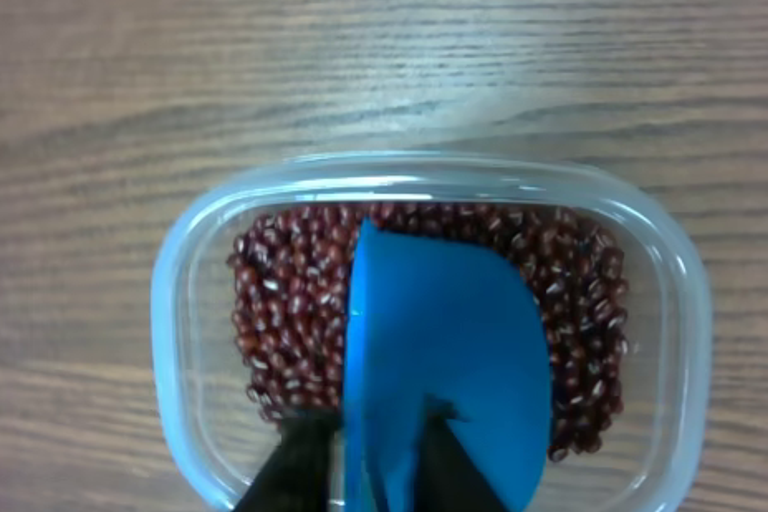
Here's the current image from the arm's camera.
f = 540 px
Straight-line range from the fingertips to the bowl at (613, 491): 0.18 metres.
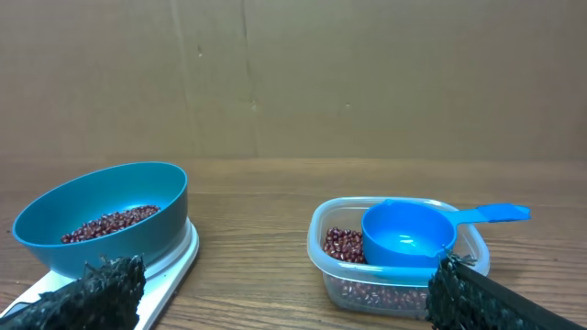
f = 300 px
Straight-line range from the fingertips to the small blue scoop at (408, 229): 0.27 metres.
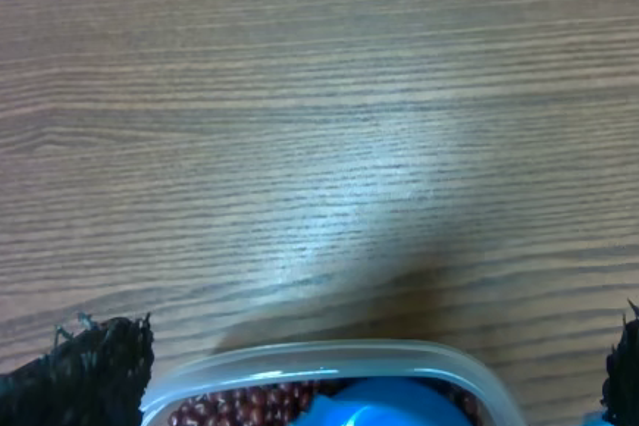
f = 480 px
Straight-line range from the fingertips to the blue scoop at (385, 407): 0.08 metres.
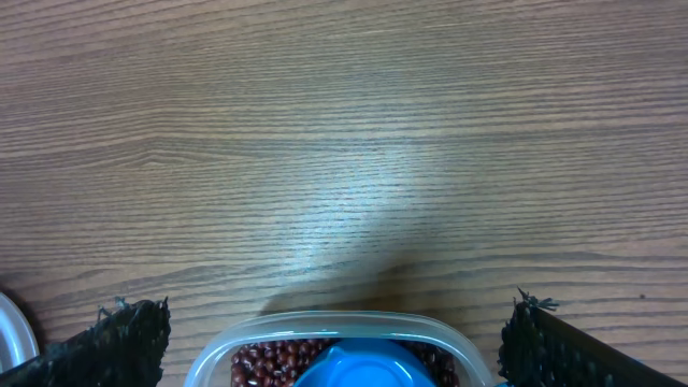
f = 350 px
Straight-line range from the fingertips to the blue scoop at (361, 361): 0.08 metres.
